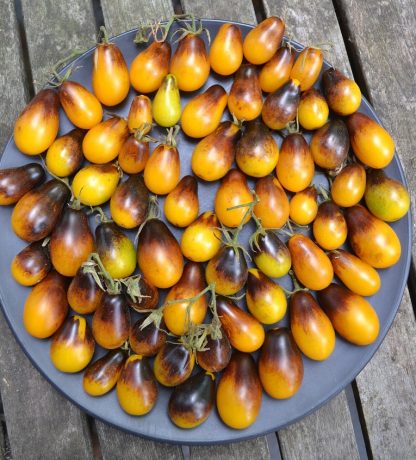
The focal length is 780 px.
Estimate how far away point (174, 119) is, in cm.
52.2
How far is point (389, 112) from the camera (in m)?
0.609
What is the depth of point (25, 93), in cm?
59.8
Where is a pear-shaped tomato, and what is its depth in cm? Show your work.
Pixel: (239, 392)
Edges: (237, 428), (242, 353)
Size in the image = √((242 - 237)² + (428 - 353)²) = 75 px
Real size ≈ 4.8 cm
Depth = focal length · real size / size in the image = 780 · 4.8 / 75 = 49.9 cm
